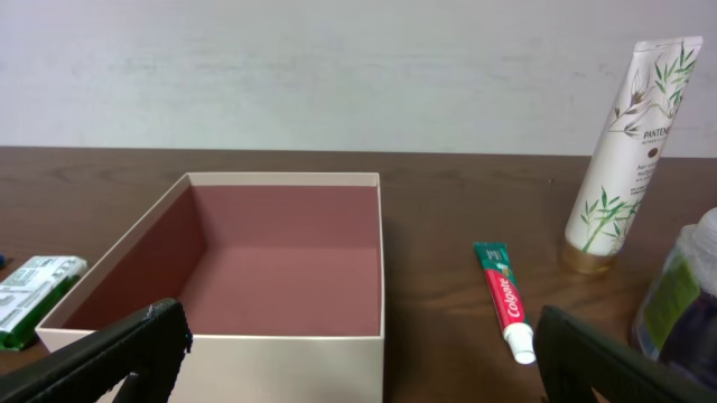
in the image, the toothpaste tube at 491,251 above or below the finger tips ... Above
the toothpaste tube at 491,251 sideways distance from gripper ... Right by 138 mm
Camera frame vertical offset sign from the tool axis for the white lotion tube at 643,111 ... Up
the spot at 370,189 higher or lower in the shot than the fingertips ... Higher
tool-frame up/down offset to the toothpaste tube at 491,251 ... Down by 131 mm
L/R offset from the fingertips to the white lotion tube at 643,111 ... Right by 218 mm
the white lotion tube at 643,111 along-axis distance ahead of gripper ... 206 mm
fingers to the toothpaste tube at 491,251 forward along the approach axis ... 245 mm
